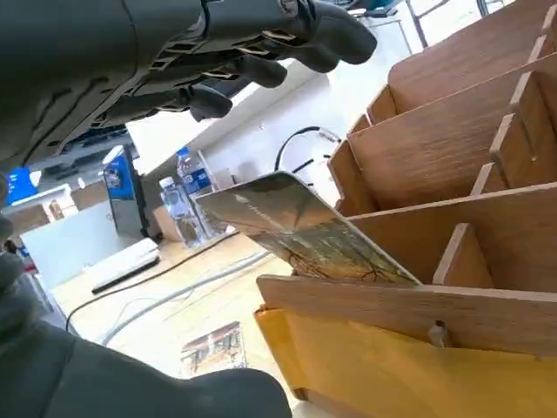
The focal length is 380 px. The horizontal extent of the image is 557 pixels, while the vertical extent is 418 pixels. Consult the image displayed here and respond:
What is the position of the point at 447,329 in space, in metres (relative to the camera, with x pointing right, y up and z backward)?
(0.046, -0.033, -0.102)

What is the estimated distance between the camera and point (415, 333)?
111 millimetres

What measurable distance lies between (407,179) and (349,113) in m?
0.318

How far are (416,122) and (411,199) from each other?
4.5 cm

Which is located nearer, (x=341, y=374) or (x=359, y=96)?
(x=341, y=374)

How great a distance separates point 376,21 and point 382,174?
42.1 cm

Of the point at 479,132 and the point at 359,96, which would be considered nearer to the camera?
the point at 479,132

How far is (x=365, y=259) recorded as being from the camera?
106mm

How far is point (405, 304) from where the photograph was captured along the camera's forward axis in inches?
4.26

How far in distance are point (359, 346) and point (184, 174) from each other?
0.800 m

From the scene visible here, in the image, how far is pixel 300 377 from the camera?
0.175 metres

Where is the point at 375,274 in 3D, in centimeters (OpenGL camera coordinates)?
(2.9, -2.0, -11.2)

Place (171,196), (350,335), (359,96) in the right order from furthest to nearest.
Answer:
1. (171,196)
2. (359,96)
3. (350,335)

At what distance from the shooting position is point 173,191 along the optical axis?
2.959 ft

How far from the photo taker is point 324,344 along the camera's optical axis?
15.1 centimetres

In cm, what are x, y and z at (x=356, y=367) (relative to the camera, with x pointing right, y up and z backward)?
(2.9, -6.0, -13.9)

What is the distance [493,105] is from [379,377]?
127 mm

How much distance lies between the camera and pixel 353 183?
22.2 cm

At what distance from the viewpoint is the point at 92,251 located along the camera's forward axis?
1.468 meters

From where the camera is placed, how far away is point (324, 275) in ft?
0.447

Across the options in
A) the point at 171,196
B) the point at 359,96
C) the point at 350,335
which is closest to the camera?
the point at 350,335

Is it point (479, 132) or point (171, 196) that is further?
point (171, 196)
